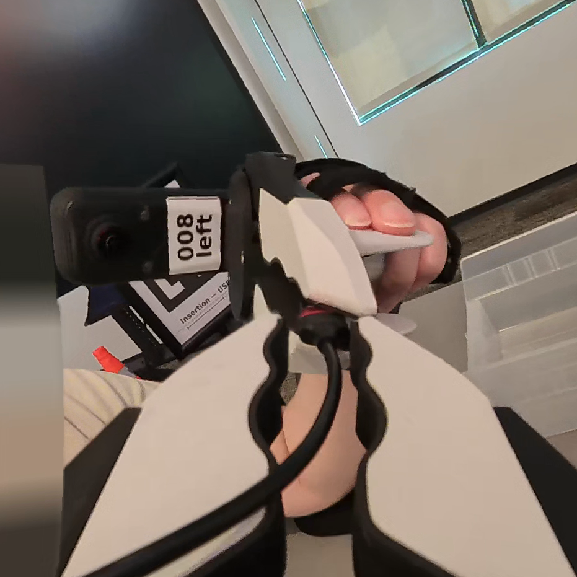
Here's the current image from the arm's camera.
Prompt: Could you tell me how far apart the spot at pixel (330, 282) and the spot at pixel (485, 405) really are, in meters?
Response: 0.072 m

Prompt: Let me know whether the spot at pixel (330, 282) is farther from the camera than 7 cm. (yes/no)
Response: Yes

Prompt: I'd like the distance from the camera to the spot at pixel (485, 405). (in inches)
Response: 3.6 in

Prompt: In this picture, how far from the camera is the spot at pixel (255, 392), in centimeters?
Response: 9.8 cm

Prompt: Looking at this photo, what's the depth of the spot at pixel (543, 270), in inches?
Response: 21.2 in

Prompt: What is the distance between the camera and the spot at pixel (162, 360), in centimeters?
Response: 182.9 cm

